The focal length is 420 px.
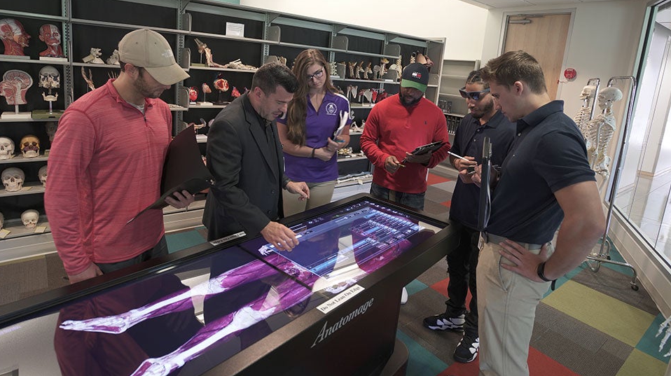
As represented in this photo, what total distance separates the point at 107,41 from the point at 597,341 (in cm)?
494

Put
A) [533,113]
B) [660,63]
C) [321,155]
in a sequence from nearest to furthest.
[533,113] < [321,155] < [660,63]

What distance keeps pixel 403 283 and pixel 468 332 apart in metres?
1.26

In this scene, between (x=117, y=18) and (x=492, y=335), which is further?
(x=117, y=18)

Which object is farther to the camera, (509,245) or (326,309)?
(509,245)

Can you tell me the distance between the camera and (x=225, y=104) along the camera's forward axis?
4.56 m

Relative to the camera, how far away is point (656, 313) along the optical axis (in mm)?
3662

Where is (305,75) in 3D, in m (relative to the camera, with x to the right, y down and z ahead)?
(-0.20, -0.72, 2.66)

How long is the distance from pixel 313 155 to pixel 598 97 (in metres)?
3.21

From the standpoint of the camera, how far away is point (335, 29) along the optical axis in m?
5.68

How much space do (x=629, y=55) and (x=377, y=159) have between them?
4.81 meters

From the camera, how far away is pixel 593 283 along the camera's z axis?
4.08 m

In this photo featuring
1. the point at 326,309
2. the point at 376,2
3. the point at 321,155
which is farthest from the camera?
the point at 376,2

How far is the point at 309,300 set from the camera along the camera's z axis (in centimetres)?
140

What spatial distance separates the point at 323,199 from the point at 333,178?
17 cm

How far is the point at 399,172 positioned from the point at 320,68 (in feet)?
2.93

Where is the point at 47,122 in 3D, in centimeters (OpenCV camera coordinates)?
(-264, -60, 371)

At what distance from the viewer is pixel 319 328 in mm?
1269

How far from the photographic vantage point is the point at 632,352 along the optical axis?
120 inches

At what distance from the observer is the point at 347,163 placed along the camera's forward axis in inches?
249

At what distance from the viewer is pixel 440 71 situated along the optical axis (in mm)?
6966

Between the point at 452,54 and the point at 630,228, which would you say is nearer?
the point at 630,228

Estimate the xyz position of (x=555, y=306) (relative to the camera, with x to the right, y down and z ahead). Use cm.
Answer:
(184, 99, 358)
